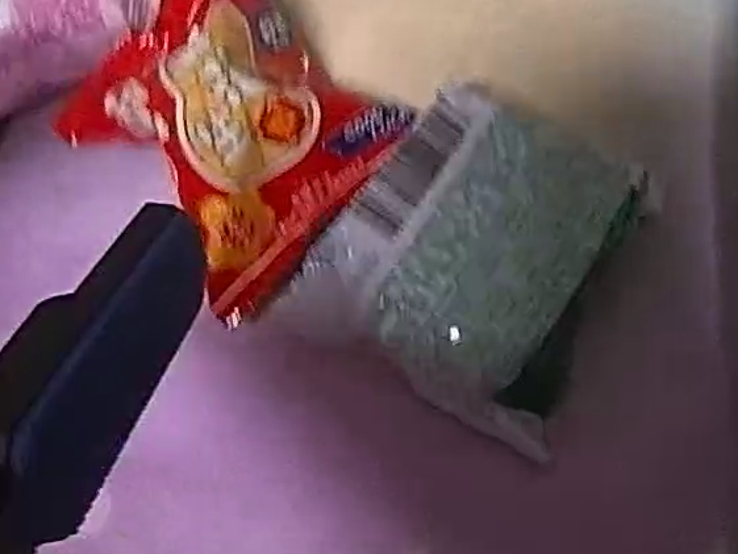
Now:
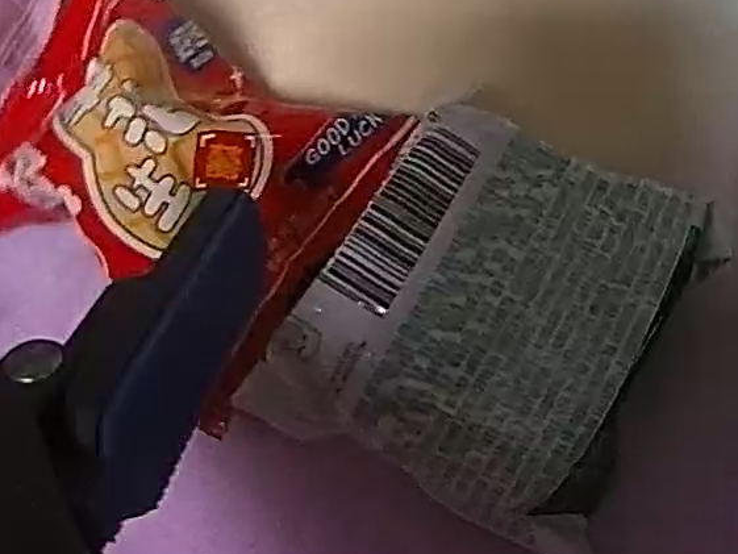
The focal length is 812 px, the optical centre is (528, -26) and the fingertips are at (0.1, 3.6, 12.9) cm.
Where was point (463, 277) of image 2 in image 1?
[454, 214]
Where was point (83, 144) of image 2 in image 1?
[179, 88]
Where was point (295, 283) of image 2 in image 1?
[322, 221]
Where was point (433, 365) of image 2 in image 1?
[425, 281]
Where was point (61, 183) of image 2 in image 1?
[157, 115]
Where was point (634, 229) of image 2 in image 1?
[584, 185]
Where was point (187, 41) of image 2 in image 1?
[271, 24]
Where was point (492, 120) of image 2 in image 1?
[483, 100]
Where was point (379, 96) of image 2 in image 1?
[406, 90]
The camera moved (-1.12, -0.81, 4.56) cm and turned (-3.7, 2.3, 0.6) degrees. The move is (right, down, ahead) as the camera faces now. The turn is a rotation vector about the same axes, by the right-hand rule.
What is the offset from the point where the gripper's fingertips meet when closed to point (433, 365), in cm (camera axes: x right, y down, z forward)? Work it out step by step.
Same point in image 1: (425, 281)
Lens distortion: too large to triangulate
Estimated depth ≈ 11.1 cm
Right of the camera ≈ -1.4 cm
Down from the camera ≈ 5.9 cm
From the fingertips = (right, down, depth) - fingertips = (-1.4, 5.9, 11.1) - (0.1, 3.6, 12.9) = (-1.5, 2.3, -1.8) cm
Would the fingertips close on that exact spot? maybe
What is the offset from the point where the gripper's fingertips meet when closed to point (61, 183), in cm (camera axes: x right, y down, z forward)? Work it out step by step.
Same point in image 1: (157, 115)
Lens distortion: too large to triangulate
Estimated depth ≈ 12.7 cm
Right of the camera ≈ -8.5 cm
Down from the camera ≈ 3.8 cm
From the fingertips = (right, down, depth) - fingertips = (-8.5, 3.8, 12.7) - (0.1, 3.6, 12.9) = (-8.6, 0.2, -0.2) cm
Would the fingertips close on that exact spot? no
